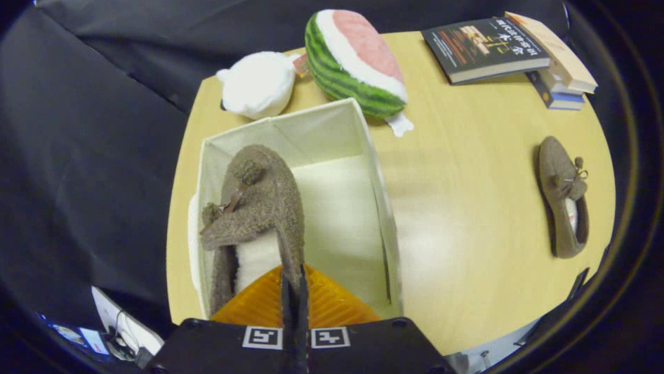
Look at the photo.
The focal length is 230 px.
Operator: Estimate depth: the spot at <148, 111>. [cm] Number only.
Robot: 60
Operator: Answer this for the image: the spot at <326, 109> closer to the camera than the spot at <226, 46>?
Robot: Yes.
Operator: Estimate depth: the spot at <272, 299>. [cm] Number only.
Robot: 10
Operator: Give the depth of the spot at <158, 143> relative to the camera. [cm] Number only.
Robot: 68
Operator: Which one is more distant from the lens: the spot at <346, 62> or the spot at <137, 126>?
Robot: spot at <137, 126>
Operator: Let me check the distance from the spot at <272, 299> to the spot at <137, 126>. [cm] Number only.
Robot: 89
Operator: What's the straight distance from the spot at <158, 143> over to the spot at <226, 46>? [cm] Number only.
Robot: 51
